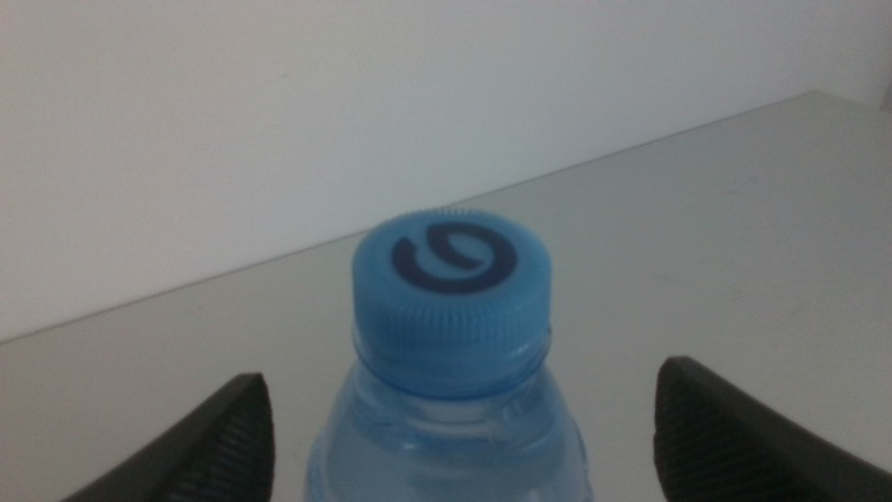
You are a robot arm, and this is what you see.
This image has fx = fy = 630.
**Question:** How far to the side of the end effector does the cap located at 449,293 lie?
**Answer:** It comes to 2 millimetres to the left.

**Question:** What forward distance along the gripper's axis separates the fingertips from the cap located at 449,293?
**Answer:** 212 millimetres along the approach axis.

